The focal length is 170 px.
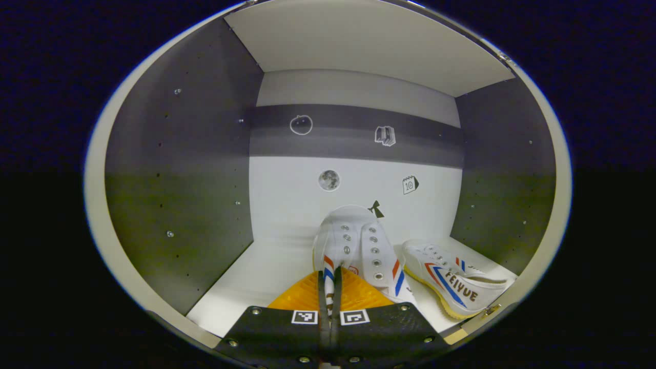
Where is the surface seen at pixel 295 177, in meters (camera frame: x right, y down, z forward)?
(-0.063, -0.020, 0.327)

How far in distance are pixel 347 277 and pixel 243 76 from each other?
0.377 metres

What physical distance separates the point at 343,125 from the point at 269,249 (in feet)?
1.112

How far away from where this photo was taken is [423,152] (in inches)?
12.64

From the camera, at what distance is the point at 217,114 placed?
0.182 meters

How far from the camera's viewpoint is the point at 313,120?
1.006 feet

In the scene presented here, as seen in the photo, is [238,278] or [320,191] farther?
[320,191]

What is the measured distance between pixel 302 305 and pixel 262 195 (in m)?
0.292

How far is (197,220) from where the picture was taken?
16.2cm

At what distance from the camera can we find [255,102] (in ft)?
0.960

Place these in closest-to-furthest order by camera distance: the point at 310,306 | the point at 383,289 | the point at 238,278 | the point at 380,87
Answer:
the point at 310,306
the point at 383,289
the point at 238,278
the point at 380,87

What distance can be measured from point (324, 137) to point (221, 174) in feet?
0.683

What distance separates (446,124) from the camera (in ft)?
1.010

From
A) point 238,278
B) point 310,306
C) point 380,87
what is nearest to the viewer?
point 310,306

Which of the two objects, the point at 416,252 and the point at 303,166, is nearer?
the point at 416,252

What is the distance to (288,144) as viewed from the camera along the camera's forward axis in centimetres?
31.4

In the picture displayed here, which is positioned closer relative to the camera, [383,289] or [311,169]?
[383,289]

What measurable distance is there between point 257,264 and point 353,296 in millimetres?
251

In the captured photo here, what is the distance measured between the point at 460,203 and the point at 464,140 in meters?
0.192

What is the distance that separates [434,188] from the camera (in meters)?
0.336

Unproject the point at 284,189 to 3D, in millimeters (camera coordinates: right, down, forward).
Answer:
(-89, 8, 331)

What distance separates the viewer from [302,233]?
350mm

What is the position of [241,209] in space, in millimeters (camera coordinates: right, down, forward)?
(-173, 55, 296)
